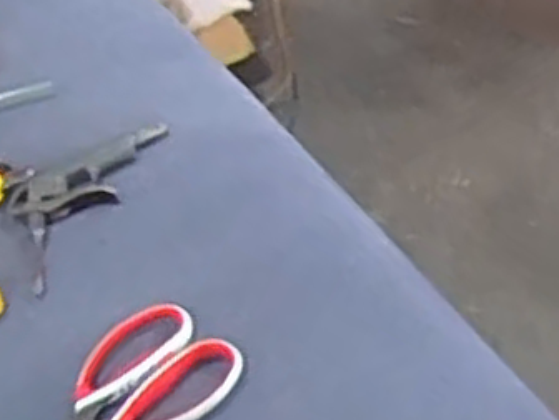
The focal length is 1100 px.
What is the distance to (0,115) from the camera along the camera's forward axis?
938 millimetres

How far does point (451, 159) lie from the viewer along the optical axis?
1970 mm

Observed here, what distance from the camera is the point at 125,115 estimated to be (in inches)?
37.22

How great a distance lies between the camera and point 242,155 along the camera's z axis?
34.44 inches

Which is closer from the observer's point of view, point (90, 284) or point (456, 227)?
point (90, 284)

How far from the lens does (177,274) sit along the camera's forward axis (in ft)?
2.508

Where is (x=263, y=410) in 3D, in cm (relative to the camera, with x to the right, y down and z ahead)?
(-1.0, 12.2, 66.4)

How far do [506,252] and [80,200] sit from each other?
111.8cm

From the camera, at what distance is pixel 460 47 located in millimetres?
2491

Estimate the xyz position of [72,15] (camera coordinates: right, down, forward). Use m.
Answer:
(-0.193, -0.180, 1.038)

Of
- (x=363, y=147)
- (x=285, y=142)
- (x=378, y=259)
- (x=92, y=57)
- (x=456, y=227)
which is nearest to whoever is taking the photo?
(x=378, y=259)

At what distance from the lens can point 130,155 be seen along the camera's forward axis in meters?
0.894

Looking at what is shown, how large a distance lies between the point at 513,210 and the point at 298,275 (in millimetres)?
1171

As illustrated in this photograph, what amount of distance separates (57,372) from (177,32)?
43.4 cm

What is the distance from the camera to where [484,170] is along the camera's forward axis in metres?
1.914

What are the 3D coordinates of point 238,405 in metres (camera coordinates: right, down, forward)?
(-0.025, 0.120, 0.669)

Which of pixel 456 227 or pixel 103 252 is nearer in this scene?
pixel 103 252

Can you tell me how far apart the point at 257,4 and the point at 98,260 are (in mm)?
1677

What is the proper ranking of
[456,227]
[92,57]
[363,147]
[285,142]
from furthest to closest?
[363,147], [456,227], [92,57], [285,142]

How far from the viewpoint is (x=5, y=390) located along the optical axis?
0.700 metres

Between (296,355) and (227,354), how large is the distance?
45mm

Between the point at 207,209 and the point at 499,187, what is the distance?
3.784 feet

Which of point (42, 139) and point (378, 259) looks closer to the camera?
point (378, 259)
